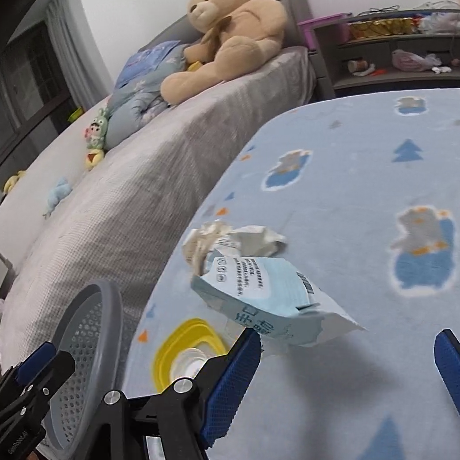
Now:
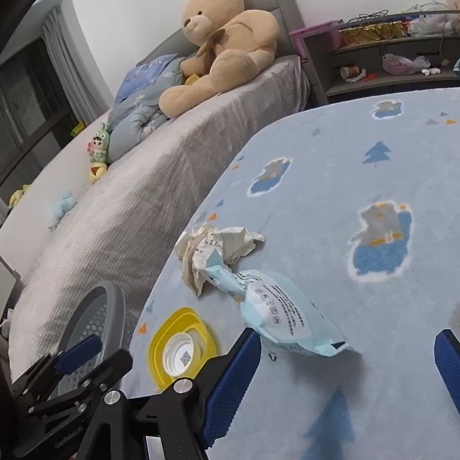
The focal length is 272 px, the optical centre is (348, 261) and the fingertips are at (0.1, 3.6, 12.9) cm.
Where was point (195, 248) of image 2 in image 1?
[207, 249]
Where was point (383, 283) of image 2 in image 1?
[431, 298]
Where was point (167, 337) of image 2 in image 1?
[175, 351]
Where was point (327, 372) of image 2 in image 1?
[366, 390]
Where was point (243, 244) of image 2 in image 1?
[262, 246]
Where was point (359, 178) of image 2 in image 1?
[390, 178]
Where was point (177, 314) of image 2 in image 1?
[185, 325]
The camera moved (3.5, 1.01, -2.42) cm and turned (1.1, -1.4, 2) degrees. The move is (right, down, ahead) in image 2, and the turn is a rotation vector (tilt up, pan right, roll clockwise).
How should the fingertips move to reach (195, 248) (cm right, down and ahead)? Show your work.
Match in image 1: (207, 249)
Lens distortion: too large to triangulate
Depth ≈ 23.3 cm
Right of the camera ≈ -14.9 cm
Down from the camera ≈ -1.3 cm
Offset = (right, down, depth) - fingertips = (-14.9, -1.3, 23.3) - (0.1, 3.6, 12.9) = (-15.0, -4.9, 10.4) cm
Between the fingers? no
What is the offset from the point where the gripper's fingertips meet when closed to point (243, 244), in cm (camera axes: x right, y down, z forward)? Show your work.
Match in image 1: (262, 246)
Lens distortion: too large to triangulate
Depth ≈ 25.1 cm
Right of the camera ≈ -10.3 cm
Down from the camera ≈ -1.6 cm
Offset = (right, down, depth) - fingertips = (-10.3, -1.6, 25.1) - (0.1, 3.6, 12.9) = (-10.4, -5.2, 12.2) cm
Between the fingers? no
